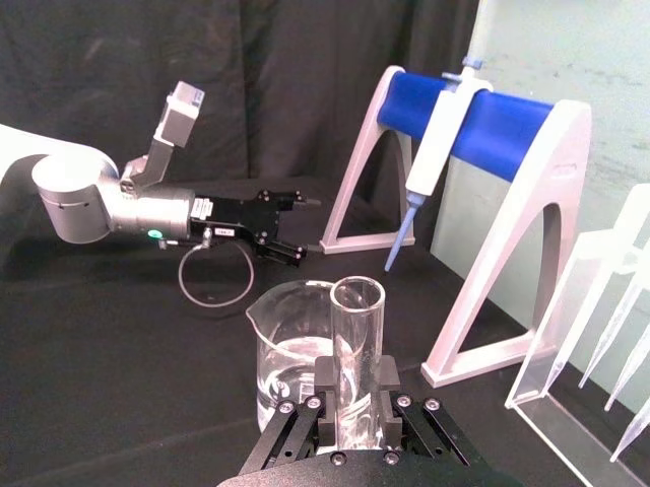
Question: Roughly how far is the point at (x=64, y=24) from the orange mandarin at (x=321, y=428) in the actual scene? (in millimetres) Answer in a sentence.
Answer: I don't see the orange mandarin anywhere in the frame.

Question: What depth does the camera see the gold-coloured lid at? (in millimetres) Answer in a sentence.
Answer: I don't see any gold-coloured lid in this image.

Question: From where this photo was taken, how far away is the test tube? (in millimetres) Tell me briefly.
Answer: 133 millimetres from the camera.

